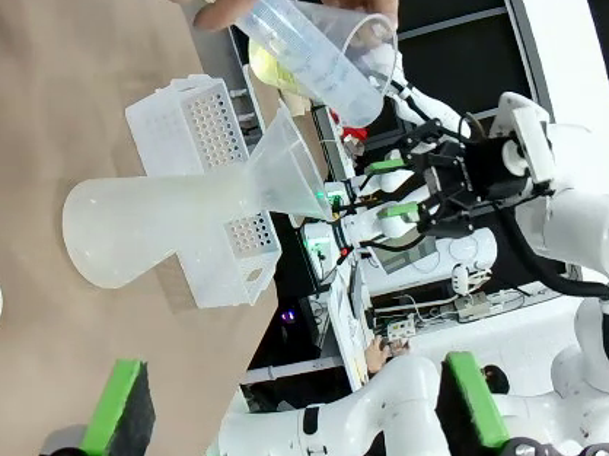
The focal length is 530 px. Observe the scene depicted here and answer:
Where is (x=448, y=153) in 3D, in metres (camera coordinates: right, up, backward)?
(0.156, 0.081, -0.556)

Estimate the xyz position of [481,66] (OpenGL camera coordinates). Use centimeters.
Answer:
(153.9, 139.9, -425.5)

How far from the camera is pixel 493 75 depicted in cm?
426.6

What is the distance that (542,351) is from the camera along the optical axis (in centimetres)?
393.9

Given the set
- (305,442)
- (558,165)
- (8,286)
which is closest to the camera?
(8,286)

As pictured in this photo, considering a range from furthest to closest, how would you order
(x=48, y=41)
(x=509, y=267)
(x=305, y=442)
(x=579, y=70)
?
(x=509, y=267), (x=579, y=70), (x=305, y=442), (x=48, y=41)

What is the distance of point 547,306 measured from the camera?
4.515 metres

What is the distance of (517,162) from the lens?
1.697 ft

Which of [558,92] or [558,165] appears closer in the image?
[558,165]

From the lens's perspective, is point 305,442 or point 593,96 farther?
point 593,96

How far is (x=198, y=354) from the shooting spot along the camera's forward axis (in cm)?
62.3

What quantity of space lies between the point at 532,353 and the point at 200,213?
419.8cm

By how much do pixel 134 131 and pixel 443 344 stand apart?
172.29 inches

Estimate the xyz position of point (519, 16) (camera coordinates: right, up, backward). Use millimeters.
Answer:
(1793, 1752, -3898)

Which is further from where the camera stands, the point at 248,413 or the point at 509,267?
the point at 509,267

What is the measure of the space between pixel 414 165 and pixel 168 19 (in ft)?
1.712

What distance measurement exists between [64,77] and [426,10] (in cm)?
424.7

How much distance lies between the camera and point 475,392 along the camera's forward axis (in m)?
0.128

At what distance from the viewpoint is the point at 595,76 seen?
3.868m

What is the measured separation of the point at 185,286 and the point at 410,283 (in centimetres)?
325.2

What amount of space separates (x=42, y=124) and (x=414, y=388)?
68.1 cm

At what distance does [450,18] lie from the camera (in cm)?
413.5

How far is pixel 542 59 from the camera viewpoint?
153.67 inches
